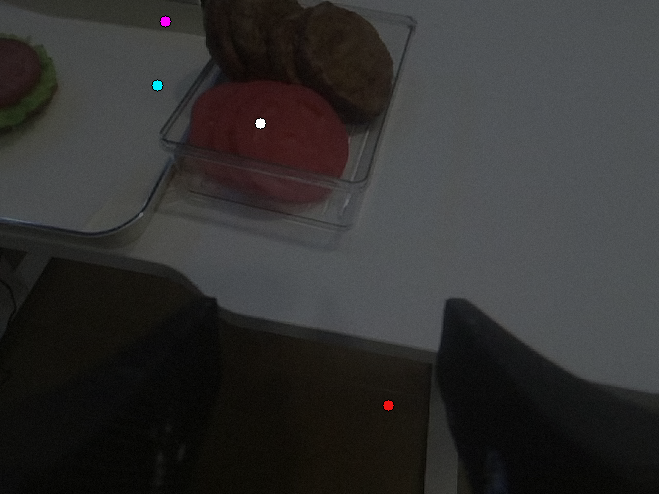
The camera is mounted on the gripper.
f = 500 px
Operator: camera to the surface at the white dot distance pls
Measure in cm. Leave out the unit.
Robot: 31.1
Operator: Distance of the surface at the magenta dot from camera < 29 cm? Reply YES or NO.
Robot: NO
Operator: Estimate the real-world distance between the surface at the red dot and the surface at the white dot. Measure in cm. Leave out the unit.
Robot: 88.5
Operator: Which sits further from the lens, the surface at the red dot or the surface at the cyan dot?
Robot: surface at the red dot
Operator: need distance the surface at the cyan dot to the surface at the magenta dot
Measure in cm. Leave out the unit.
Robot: 8.8
